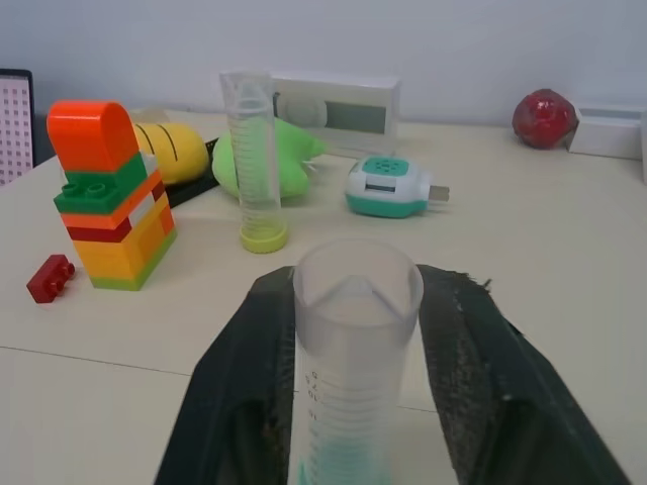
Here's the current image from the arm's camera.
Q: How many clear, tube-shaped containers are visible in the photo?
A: Two containers
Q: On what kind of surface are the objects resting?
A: A pale, light-coloured tabletop
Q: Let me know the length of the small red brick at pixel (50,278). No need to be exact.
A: Judging from the image, the small red brick at pixel (50,278) is about 34 mm long.
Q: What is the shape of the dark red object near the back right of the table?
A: The dark red object is roughly round, like a ball.
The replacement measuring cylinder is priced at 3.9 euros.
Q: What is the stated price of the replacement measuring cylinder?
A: The stated price is 3.9 euros.
